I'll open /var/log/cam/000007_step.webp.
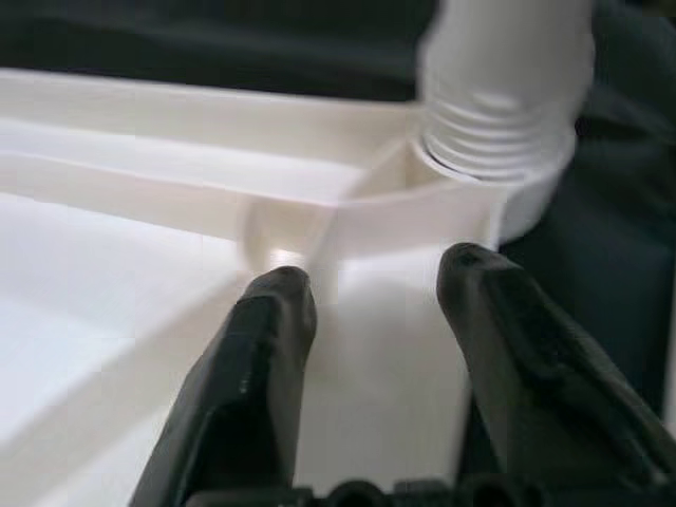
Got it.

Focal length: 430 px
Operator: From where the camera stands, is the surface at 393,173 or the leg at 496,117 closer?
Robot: The nearer one is the leg at 496,117.
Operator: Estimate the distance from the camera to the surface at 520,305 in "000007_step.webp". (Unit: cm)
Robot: Depth: 7.0 cm.
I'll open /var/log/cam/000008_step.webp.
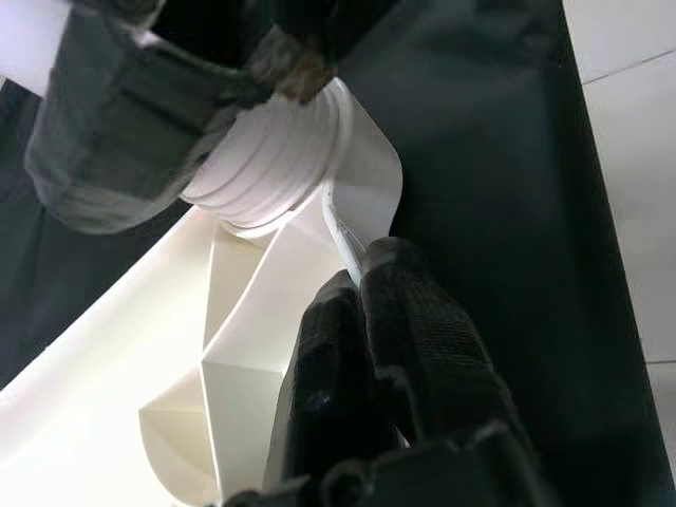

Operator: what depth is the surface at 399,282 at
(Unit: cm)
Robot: I'd estimate 6.9 cm.
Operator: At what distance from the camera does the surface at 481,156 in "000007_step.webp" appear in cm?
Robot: 16.4 cm, roughly.
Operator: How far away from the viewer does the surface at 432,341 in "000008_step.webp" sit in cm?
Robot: Its depth is about 6.0 cm.
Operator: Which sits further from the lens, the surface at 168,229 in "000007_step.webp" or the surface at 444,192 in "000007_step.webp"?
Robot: That would be the surface at 168,229 in "000007_step.webp".
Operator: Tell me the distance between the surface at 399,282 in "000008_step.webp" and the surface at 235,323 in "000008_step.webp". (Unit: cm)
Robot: Looks like 6.8 cm.
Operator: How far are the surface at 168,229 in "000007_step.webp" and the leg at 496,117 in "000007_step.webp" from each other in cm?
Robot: Close to 16.3 cm.
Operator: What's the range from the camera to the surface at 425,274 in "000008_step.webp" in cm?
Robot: Looks like 7.3 cm.
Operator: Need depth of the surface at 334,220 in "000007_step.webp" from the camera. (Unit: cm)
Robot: About 17.0 cm.
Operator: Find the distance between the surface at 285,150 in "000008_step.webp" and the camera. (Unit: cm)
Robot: It's roughly 9.7 cm from the lens.
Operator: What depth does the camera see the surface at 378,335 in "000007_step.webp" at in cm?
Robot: The surface at 378,335 in "000007_step.webp" sits about 16.8 cm away.
